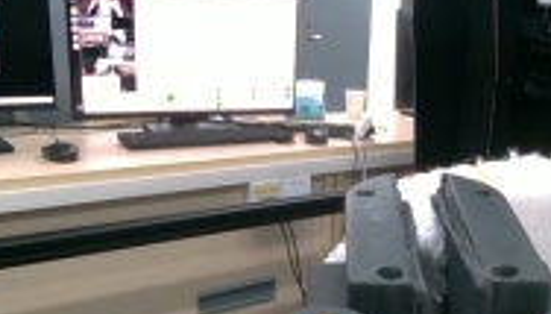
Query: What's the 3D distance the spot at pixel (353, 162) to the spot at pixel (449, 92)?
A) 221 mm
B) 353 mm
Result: B
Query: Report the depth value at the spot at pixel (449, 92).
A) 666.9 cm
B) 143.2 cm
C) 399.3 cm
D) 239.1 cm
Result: B
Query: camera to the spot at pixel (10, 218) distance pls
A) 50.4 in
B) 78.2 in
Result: A
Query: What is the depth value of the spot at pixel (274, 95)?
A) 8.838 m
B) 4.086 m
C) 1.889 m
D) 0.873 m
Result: C
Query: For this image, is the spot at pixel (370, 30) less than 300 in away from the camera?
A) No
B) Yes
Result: B
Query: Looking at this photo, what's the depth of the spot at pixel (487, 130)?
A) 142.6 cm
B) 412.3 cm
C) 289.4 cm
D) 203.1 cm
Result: A
